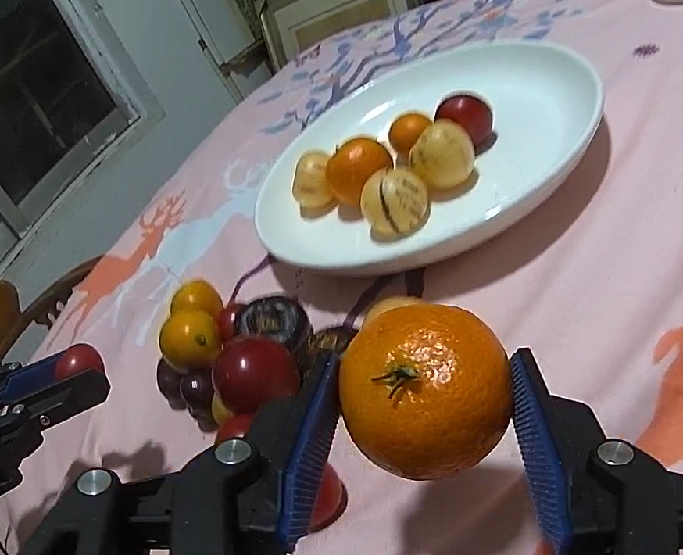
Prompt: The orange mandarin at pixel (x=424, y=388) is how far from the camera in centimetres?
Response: 10.1 centimeters.

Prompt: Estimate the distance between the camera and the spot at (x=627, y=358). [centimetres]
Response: 15.7 centimeters.

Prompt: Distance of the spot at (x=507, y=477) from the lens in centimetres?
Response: 15.9 centimeters.

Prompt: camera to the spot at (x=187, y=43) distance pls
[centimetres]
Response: 148.6 centimeters.

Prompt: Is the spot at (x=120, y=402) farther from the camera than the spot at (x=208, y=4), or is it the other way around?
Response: The spot at (x=208, y=4).

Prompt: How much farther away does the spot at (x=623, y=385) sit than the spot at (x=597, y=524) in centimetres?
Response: 9.0 centimeters.

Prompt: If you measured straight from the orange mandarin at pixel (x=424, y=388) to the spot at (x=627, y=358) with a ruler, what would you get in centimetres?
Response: 10.5 centimeters.

